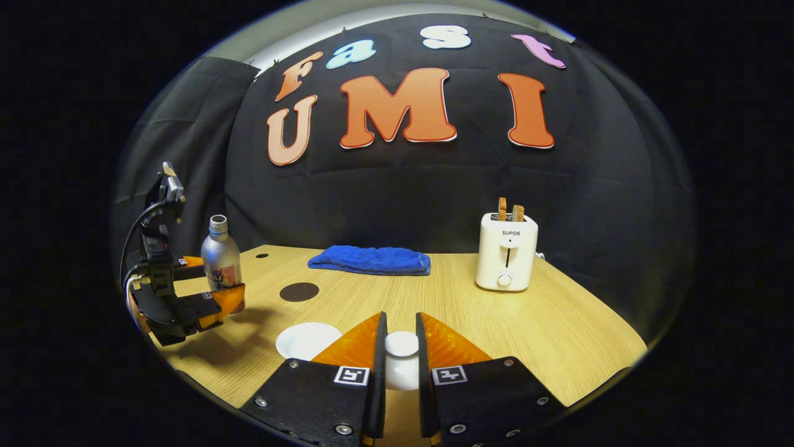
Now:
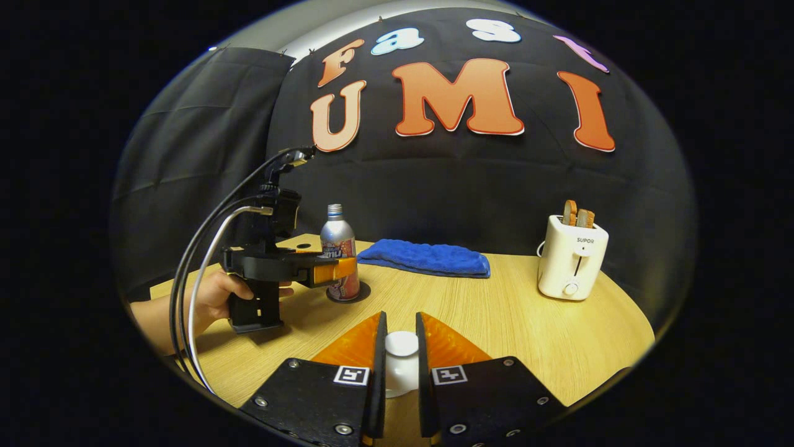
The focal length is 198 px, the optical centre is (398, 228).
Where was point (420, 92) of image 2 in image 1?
[363, 105]
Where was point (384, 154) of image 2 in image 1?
[331, 165]
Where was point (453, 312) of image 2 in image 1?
[390, 306]
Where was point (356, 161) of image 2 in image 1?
[306, 173]
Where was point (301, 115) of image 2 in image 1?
[258, 129]
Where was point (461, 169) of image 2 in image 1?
[398, 177]
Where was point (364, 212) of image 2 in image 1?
[315, 221]
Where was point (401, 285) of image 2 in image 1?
[345, 285]
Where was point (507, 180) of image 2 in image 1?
[443, 184]
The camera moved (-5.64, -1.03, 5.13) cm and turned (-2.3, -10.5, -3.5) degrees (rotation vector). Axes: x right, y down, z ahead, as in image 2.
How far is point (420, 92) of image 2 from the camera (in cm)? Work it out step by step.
Same point in image 1: (363, 105)
Lens distortion: too large to triangulate
Depth ≈ 46.6 cm
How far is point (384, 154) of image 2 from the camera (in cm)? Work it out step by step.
Same point in image 1: (331, 165)
Lens distortion: too large to triangulate
Depth ≈ 57.1 cm
